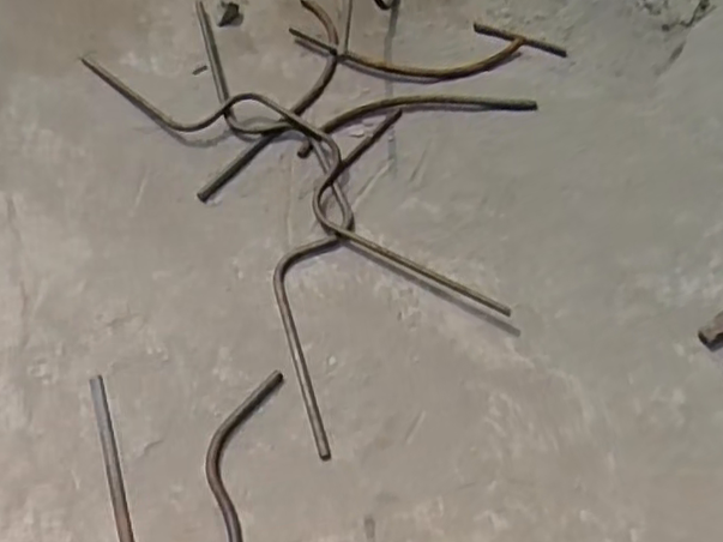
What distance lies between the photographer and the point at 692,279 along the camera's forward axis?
0.561 m

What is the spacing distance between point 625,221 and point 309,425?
28.8 centimetres

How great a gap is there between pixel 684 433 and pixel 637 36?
1.248 feet

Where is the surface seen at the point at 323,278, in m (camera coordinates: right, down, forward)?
(-0.030, 0.006, 0.597)

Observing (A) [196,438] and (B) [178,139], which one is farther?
(B) [178,139]

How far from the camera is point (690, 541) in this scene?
486mm

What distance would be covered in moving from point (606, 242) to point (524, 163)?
96 millimetres

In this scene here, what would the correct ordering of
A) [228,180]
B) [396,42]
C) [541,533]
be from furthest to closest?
1. [396,42]
2. [228,180]
3. [541,533]

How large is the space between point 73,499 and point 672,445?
402mm

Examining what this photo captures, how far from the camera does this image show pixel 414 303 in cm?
58.4

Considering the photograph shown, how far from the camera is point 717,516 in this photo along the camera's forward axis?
0.491 meters

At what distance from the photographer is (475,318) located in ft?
1.891

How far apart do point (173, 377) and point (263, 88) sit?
0.291 meters

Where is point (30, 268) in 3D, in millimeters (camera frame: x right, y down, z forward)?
(-263, -2, 601)

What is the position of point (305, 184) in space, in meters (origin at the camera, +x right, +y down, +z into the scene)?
(-0.048, -0.074, 0.644)

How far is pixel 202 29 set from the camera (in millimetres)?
739

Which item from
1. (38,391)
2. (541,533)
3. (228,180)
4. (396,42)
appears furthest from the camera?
(396,42)

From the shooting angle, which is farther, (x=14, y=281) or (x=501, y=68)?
(x=501, y=68)

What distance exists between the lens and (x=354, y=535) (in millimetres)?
500

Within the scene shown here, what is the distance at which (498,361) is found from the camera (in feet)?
1.826

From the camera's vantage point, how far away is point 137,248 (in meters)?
0.609

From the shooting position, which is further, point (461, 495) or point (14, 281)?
point (14, 281)

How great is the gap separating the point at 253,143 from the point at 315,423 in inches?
10.32
